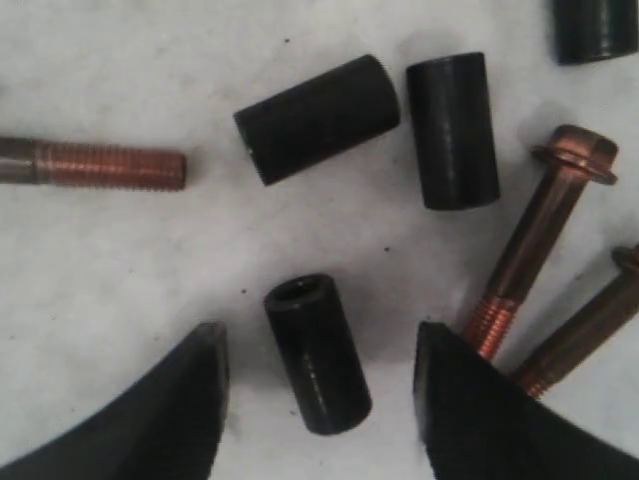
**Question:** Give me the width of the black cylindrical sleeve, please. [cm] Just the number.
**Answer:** 1.8

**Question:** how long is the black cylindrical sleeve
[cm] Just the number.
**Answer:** 3.8

